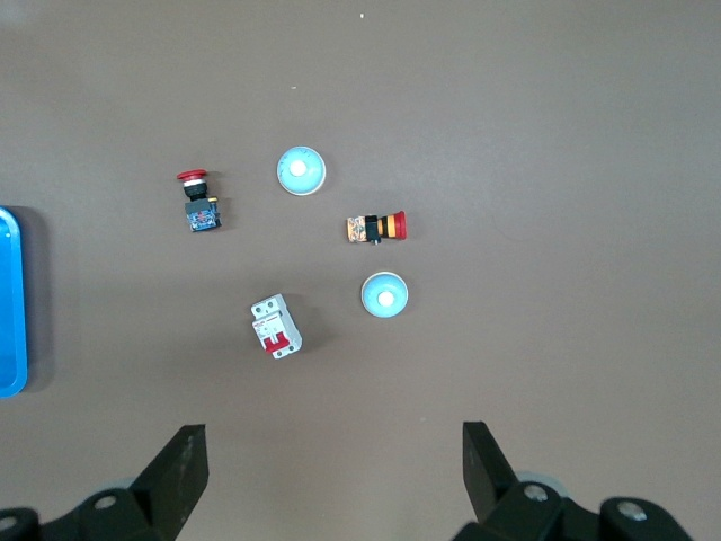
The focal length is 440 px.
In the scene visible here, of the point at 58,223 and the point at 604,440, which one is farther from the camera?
the point at 604,440

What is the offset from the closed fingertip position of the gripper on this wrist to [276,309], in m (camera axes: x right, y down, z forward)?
(-0.101, -0.012, 0.401)

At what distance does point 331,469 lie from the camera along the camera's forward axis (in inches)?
25.18

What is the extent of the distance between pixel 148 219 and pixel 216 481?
39.4 cm

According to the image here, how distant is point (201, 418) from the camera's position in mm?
630

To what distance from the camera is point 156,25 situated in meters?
0.565

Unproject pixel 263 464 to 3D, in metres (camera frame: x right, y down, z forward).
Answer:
(-0.147, 0.284, 0.639)

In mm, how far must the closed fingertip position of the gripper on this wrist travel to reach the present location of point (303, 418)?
496

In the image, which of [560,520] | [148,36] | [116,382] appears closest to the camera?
[560,520]

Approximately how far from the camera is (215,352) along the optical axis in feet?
2.027

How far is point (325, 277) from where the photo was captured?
0.606m

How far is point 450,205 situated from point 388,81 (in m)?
0.184

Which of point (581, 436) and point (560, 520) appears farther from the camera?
point (581, 436)

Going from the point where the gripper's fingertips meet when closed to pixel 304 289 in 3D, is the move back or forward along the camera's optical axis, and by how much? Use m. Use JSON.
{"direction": "forward", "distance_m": 0.444}

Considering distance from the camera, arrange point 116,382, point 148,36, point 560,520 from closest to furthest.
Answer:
point 560,520, point 148,36, point 116,382

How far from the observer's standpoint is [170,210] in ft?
1.948

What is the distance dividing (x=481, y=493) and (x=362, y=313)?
488 mm

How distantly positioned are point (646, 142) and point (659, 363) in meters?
0.312

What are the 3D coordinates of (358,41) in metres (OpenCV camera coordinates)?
(-0.006, -0.303, 0.569)

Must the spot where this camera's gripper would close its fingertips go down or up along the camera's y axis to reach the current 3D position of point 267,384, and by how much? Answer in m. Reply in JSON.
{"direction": "down", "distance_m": 0.102}

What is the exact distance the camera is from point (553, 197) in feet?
1.947

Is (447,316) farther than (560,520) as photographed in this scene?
Yes

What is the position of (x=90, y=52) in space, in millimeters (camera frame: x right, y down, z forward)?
(-359, -290, 569)

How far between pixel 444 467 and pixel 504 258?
31.7 cm

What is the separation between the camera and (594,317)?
61.3 centimetres

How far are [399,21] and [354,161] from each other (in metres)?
0.189

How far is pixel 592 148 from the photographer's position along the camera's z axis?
0.585 meters
